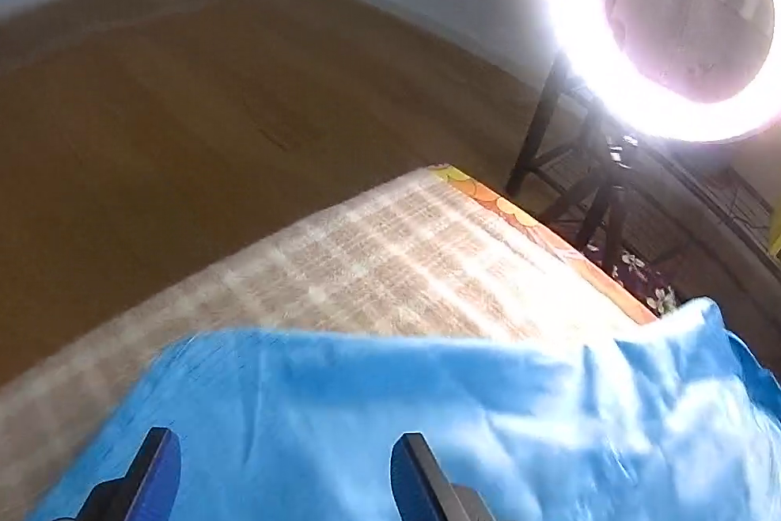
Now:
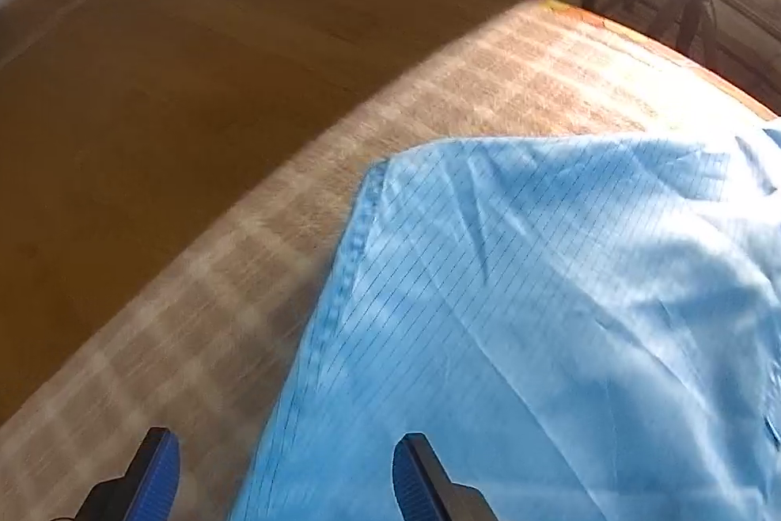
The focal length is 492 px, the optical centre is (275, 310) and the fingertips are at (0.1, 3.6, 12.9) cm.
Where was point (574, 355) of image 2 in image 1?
out of view
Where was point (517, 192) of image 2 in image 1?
[302, 388]
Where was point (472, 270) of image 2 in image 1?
[234, 451]
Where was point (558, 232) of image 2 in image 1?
[331, 429]
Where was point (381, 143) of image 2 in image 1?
[210, 310]
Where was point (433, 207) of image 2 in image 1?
[213, 392]
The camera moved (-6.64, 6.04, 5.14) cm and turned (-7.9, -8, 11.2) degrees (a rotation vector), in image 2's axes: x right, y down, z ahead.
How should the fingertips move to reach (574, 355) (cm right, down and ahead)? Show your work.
In image 1: out of view, so can't triangulate
Depth ≈ 18.9 cm
Right of the camera ≈ 13.3 cm
Down from the camera ≈ 2.0 cm
From the fingertips = (right, down, depth) − fingertips = (13.3, 2.0, 18.9) − (0.1, 3.6, 12.9) = (13.2, -1.6, 6.0) cm
If I closed now, would that point be between the fingertips? no
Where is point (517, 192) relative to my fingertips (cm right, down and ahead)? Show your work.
In image 1: (302, 388)
Lens distortion: too large to triangulate
Depth ≈ 23.3 cm
Right of the camera ≈ 12.9 cm
Down from the camera ≈ -6.3 cm
From the fingertips = (right, down, depth) − fingertips = (12.9, -6.3, 23.3) − (0.1, 3.6, 12.9) = (12.8, -9.9, 10.4) cm
If I closed now, would that point be between the fingertips? no
